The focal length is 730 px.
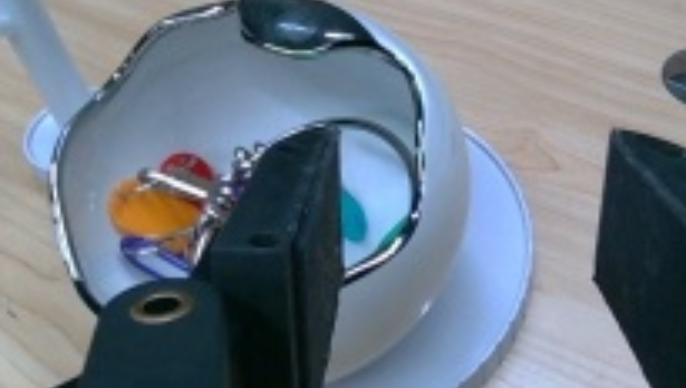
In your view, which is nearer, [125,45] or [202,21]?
[202,21]

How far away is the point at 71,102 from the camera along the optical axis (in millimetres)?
343

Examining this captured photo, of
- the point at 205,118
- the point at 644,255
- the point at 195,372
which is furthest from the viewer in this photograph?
the point at 205,118

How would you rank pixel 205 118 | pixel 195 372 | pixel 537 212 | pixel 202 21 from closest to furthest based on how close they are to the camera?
pixel 195 372 → pixel 202 21 → pixel 205 118 → pixel 537 212

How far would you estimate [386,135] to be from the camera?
254 millimetres

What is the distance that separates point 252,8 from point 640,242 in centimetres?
17.0

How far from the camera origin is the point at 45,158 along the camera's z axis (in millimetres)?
357

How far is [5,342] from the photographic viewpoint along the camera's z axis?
1.022 feet

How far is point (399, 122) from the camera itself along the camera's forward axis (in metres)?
0.247

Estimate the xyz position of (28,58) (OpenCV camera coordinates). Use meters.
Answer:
(-0.133, -0.058, 0.322)

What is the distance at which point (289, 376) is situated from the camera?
7.9 centimetres

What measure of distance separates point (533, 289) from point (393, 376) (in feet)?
0.227

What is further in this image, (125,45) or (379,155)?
(125,45)

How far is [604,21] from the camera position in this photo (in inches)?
14.96

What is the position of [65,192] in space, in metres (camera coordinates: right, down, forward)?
(-0.090, -0.001, 0.248)

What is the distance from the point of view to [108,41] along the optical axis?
1.423 feet

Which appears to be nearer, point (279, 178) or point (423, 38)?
point (279, 178)

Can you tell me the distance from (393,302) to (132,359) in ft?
0.495

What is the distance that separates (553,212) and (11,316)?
0.762 ft

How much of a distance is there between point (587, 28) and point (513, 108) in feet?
0.243

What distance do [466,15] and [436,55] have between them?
0.123ft

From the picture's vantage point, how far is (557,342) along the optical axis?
0.885 feet

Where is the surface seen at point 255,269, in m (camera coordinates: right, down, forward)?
(-0.009, 0.008, 0.075)
